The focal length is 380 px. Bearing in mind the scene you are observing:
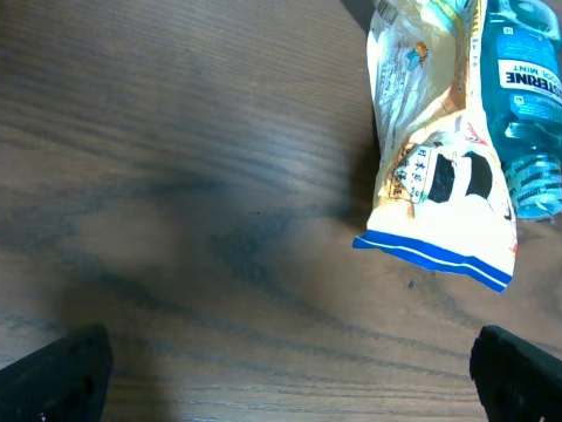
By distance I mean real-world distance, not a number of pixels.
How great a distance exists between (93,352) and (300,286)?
11.5 centimetres

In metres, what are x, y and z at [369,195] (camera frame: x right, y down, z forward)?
(0.053, -0.009, 0.226)

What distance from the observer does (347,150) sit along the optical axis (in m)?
0.23

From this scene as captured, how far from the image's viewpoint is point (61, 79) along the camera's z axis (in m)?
0.19

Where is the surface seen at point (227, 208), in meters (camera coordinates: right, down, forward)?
(-0.027, -0.001, 0.197)

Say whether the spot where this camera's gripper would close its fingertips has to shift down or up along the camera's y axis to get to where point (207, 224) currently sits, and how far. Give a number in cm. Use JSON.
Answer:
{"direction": "up", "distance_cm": 2.7}

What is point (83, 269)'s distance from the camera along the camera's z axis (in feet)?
0.55

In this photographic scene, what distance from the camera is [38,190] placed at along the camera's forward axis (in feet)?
0.56

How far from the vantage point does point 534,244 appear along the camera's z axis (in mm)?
256

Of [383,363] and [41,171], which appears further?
[383,363]

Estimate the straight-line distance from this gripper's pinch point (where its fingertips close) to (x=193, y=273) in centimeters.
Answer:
9.7

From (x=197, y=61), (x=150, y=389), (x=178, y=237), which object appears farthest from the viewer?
(x=197, y=61)

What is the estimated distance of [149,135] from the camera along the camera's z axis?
0.643 ft

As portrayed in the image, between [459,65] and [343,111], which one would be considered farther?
[343,111]

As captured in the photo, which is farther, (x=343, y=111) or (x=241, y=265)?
(x=343, y=111)

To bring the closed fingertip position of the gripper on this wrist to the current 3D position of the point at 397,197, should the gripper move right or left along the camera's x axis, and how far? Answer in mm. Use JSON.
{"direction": "right", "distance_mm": 50}

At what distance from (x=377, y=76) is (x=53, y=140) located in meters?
0.20

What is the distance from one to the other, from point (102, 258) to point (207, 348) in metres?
0.06

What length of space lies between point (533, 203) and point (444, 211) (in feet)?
0.36

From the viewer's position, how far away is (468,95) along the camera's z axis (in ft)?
0.57

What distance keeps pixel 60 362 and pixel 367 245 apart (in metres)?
0.14

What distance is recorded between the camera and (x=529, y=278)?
246mm

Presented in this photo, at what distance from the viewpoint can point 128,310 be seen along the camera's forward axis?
0.17 m

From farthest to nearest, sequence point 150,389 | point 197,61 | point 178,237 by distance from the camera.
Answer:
1. point 197,61
2. point 178,237
3. point 150,389

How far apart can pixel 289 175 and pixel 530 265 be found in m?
0.18

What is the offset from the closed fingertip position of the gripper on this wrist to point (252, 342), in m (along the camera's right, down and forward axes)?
(-0.014, 0.029, 0.086)

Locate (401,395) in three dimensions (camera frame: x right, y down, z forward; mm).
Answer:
(62, 96, 195)
